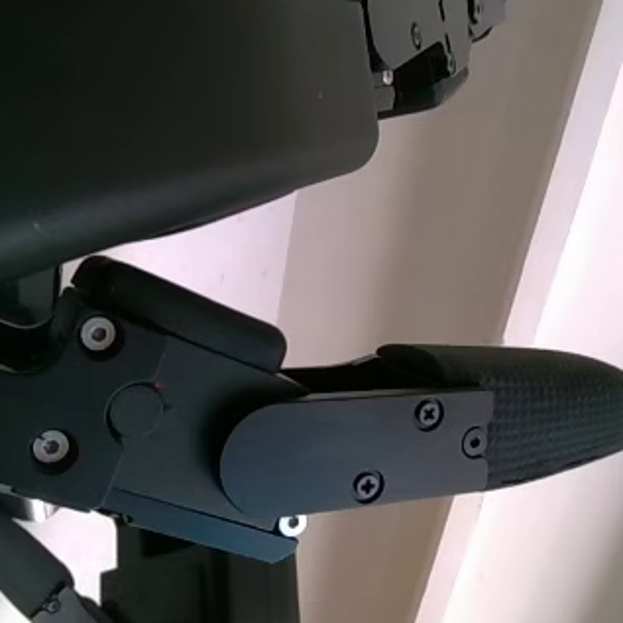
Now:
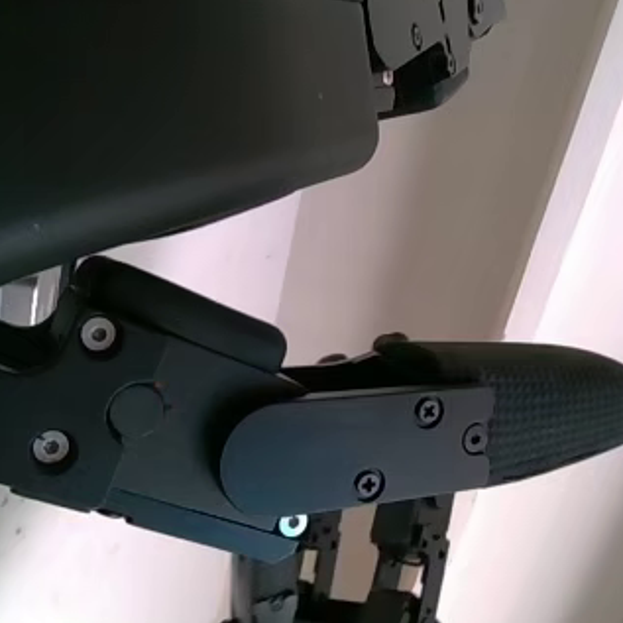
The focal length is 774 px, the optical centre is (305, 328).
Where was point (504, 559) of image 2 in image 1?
[513, 562]
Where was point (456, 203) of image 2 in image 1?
[450, 210]
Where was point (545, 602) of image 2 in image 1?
[557, 603]
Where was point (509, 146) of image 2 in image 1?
[500, 152]
